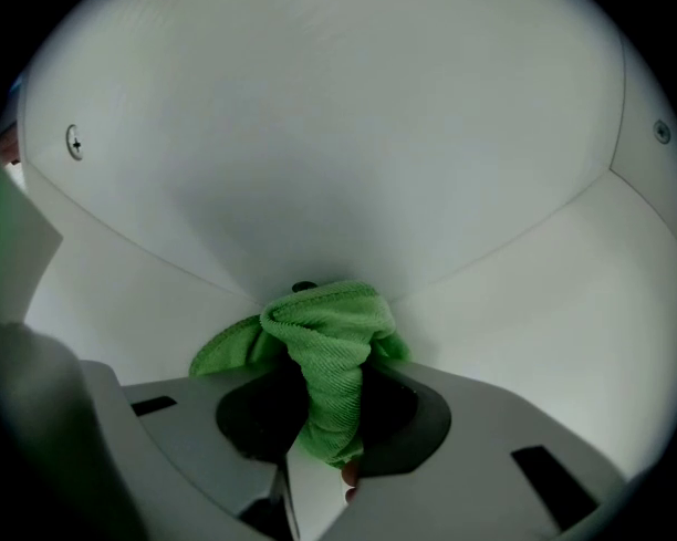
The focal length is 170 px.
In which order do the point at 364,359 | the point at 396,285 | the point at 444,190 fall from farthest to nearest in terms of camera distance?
the point at 396,285, the point at 364,359, the point at 444,190

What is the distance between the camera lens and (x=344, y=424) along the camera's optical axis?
75 mm

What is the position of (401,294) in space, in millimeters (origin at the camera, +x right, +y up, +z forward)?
(43, -17, 111)

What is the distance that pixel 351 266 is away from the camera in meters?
0.090

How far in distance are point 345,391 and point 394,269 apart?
0.237ft

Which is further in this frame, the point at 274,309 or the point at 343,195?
the point at 274,309

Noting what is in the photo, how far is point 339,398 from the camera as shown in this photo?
0.076 meters

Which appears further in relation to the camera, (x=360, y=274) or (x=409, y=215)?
(x=360, y=274)

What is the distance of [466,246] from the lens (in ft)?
0.280

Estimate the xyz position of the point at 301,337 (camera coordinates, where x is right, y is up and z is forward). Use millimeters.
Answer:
(-18, -33, 76)

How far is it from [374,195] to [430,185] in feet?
0.082

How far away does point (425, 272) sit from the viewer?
9.8 centimetres

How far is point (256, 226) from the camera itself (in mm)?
69

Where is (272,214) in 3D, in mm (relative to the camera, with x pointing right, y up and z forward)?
(-28, 24, 66)

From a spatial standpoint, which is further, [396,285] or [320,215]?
[396,285]

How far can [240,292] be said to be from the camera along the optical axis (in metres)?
0.100

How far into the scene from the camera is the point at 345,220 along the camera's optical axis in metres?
0.071

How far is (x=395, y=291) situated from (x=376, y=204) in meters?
0.064

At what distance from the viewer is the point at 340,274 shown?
0.095 m

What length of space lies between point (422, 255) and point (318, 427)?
0.395 feet

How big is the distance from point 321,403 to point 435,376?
60mm

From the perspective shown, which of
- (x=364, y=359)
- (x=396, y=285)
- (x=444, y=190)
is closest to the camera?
(x=444, y=190)

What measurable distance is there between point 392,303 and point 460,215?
70 millimetres
